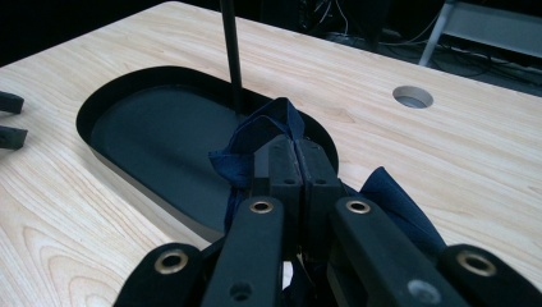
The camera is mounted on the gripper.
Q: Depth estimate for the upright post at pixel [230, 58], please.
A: That's 0.277 meters.
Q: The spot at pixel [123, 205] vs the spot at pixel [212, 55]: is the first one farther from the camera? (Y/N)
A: N
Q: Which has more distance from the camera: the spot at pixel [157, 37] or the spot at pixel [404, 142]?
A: The spot at pixel [157, 37].
